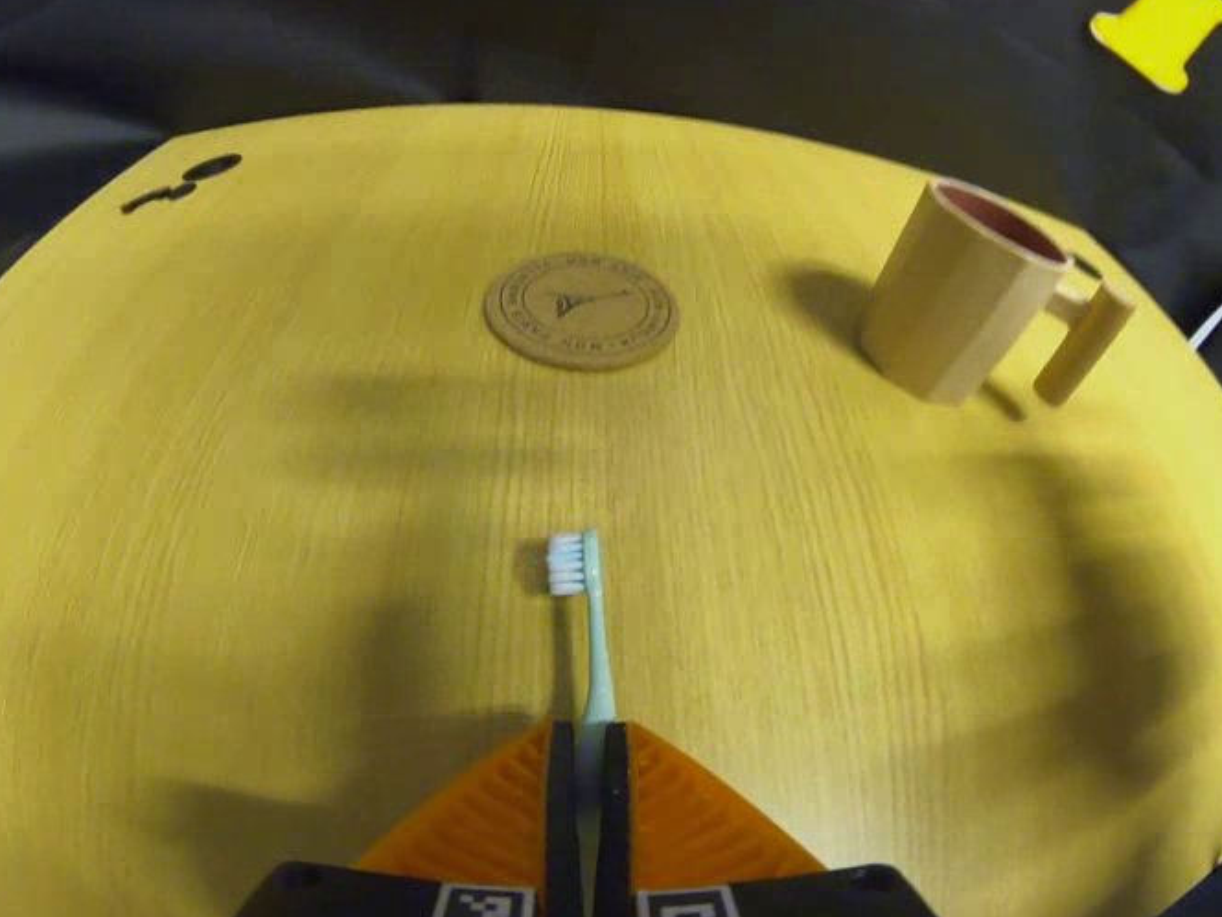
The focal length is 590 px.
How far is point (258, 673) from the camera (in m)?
0.164
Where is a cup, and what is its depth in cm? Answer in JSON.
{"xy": [976, 267], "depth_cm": 18.4}
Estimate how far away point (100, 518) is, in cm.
18.7
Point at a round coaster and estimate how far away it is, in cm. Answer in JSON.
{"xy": [584, 313], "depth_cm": 27.6}
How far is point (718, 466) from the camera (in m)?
0.232
